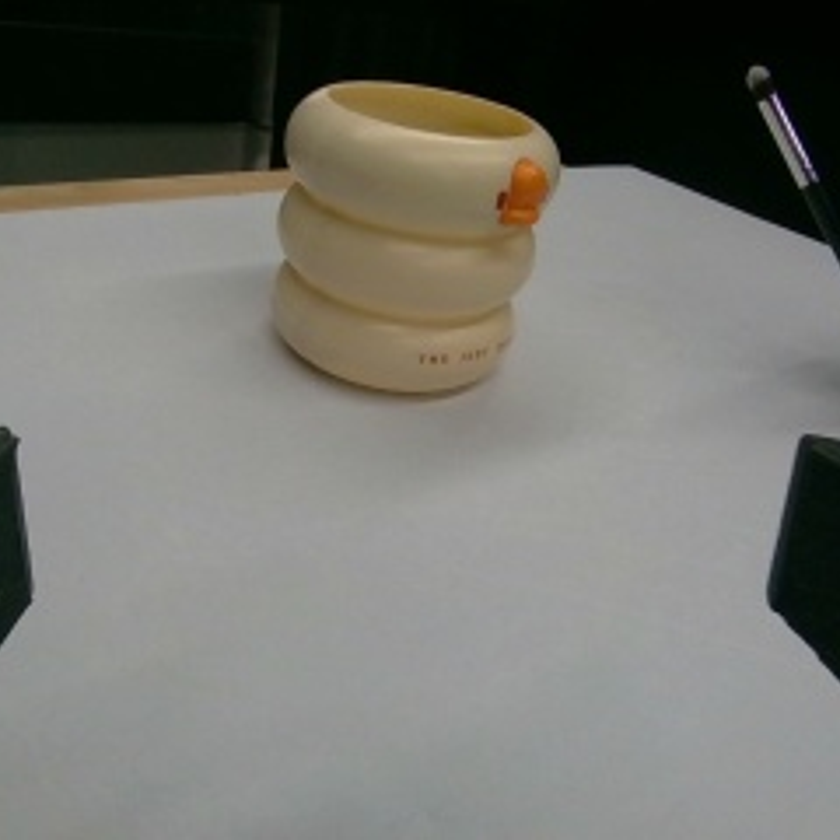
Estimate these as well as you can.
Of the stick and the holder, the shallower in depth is the holder.
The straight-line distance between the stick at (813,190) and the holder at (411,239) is 18 cm.
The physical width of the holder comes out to 10 cm.
